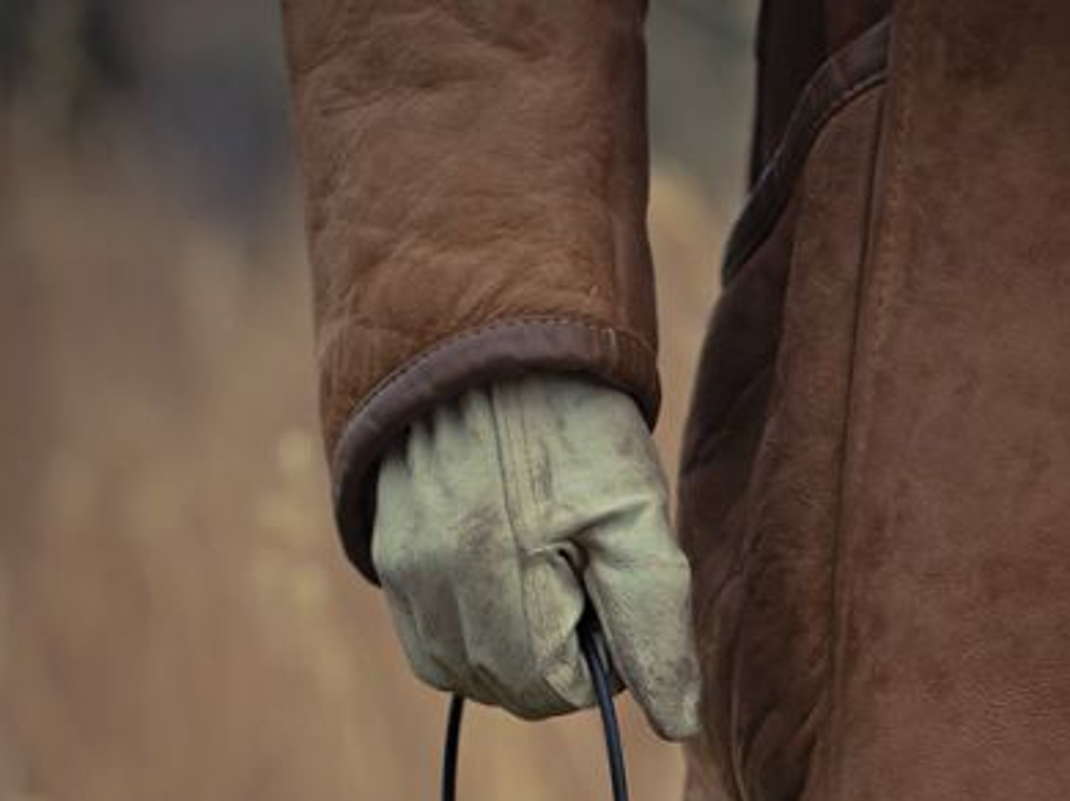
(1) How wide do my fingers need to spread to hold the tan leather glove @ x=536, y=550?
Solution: Something like 0.12 m.
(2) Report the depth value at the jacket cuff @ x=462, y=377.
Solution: Maybe 1.45 m.
